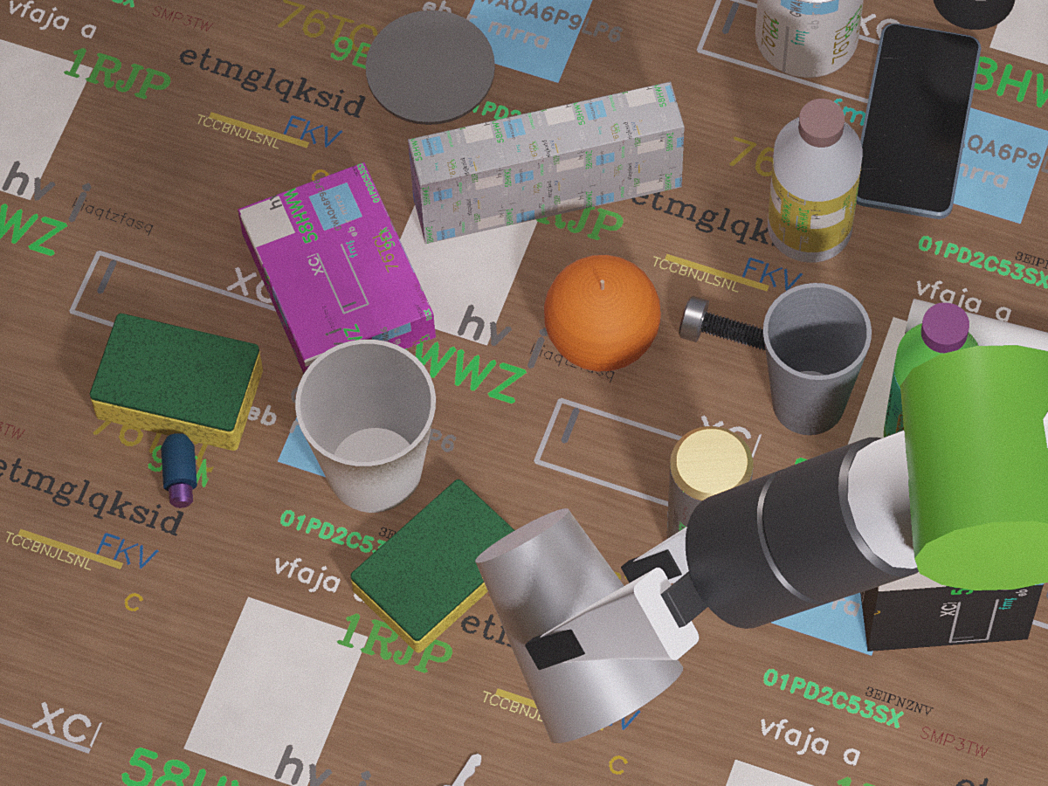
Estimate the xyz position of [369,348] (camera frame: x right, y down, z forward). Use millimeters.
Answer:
(-101, -30, 2414)

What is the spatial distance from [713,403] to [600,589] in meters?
0.490

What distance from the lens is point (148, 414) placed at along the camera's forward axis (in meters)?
2.476

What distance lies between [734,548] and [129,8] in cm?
90.4

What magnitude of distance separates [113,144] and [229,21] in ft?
0.420

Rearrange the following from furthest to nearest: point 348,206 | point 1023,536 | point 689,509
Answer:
point 348,206
point 689,509
point 1023,536

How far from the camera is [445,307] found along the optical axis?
8.331 ft

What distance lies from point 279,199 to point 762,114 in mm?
351

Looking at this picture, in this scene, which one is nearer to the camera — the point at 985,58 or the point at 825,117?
the point at 825,117

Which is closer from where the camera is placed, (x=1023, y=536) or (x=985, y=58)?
(x=1023, y=536)

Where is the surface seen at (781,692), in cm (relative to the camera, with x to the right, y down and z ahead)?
(16.9, 19.7, 241.3)

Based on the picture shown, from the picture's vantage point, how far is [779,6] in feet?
8.328

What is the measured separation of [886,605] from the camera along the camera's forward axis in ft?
7.717

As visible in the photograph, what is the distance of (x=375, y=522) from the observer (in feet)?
8.105

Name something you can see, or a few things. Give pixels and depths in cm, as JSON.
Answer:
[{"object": "phone", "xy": [917, 120], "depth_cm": 258.7}, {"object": "sponge", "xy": [430, 566], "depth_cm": 242.6}]

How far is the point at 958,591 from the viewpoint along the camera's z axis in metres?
2.340

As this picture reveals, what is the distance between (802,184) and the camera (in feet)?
8.056

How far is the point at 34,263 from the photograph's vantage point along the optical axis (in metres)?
2.560
